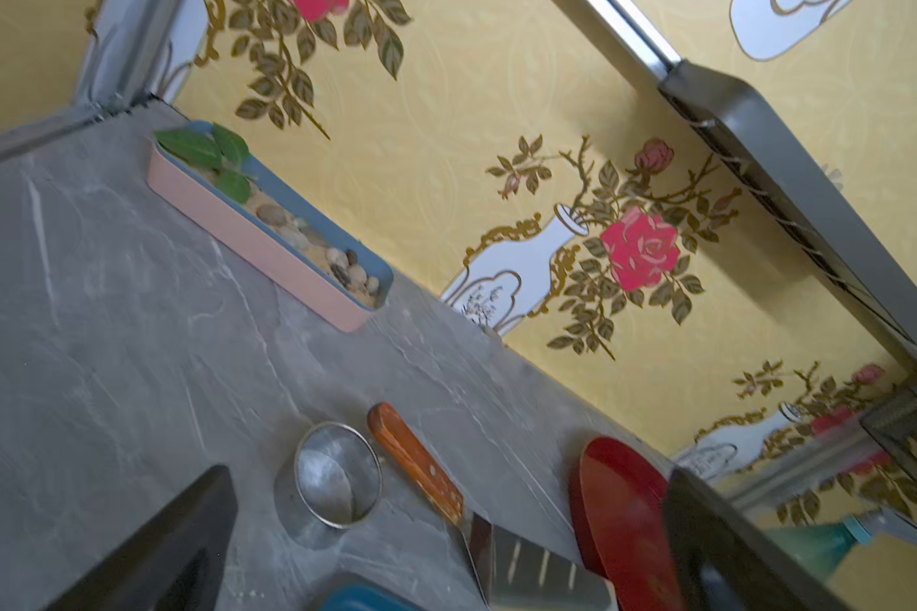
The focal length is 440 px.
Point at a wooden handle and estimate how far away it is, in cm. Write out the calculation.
Position in the image: (388, 428)
Edges: (373, 407), (461, 520)
Size in pixels = √((461 − 373)² + (520 − 407)²) = 143 px
Physical size ≈ 11.9 cm
Depth = focal length × physical size / size in pixels = 440 × 11.9 / 143 = 36.6 cm
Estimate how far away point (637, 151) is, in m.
0.567
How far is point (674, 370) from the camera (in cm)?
73.6
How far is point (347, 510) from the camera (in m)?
0.337
